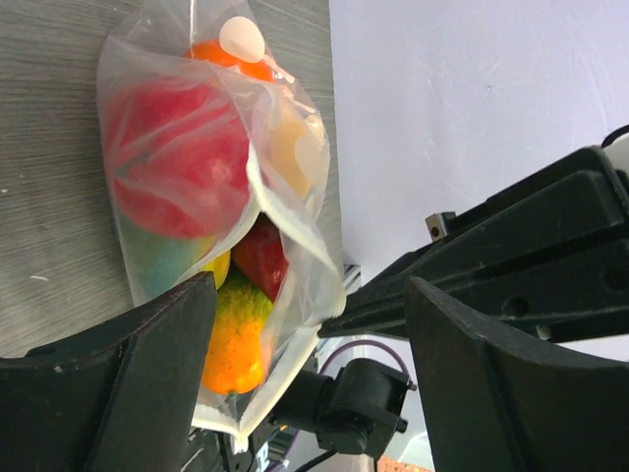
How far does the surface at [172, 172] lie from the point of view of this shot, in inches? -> Estimated at 7.0 in.
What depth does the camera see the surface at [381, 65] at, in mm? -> 587 mm or so.
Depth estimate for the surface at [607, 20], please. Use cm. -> Somewhere near 46.6 cm.
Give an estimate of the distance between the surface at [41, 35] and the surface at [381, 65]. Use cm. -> 47.8 cm or so.
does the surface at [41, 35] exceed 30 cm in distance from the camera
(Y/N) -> N
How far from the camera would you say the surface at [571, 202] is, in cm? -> Estimated at 13.8 cm.
